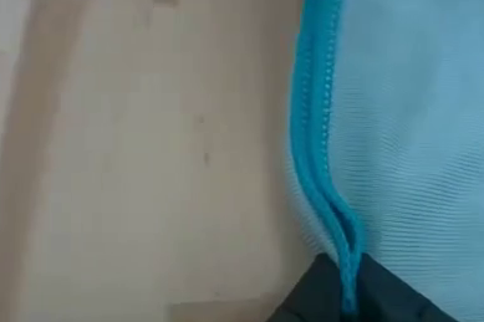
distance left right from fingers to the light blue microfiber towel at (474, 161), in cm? right by 5.0 centimetres
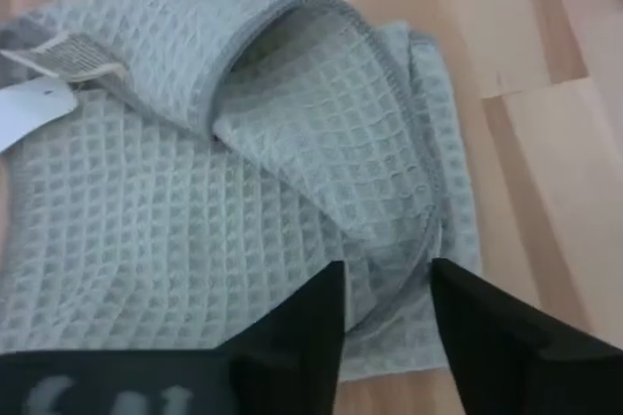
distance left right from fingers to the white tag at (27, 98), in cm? left by 14.2 centimetres
